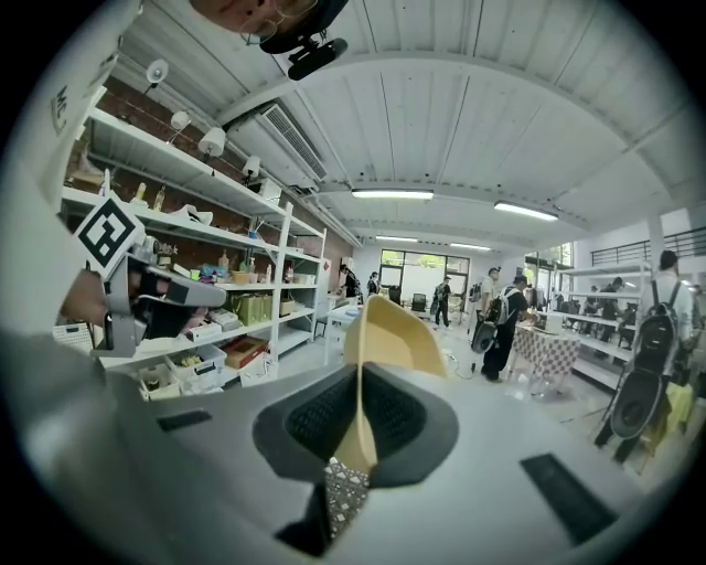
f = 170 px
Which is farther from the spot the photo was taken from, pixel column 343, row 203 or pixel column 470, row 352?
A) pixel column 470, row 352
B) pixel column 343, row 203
B
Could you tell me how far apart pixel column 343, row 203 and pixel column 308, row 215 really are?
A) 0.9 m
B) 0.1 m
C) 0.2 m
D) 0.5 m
A
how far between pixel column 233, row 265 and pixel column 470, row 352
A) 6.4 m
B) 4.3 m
B
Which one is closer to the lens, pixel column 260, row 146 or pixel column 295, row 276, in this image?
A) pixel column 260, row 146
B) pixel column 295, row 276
A
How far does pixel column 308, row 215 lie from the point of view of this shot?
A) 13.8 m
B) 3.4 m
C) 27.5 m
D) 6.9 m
B
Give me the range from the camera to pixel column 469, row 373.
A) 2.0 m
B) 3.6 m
A
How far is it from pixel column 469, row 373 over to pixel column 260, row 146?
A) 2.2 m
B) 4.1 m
B
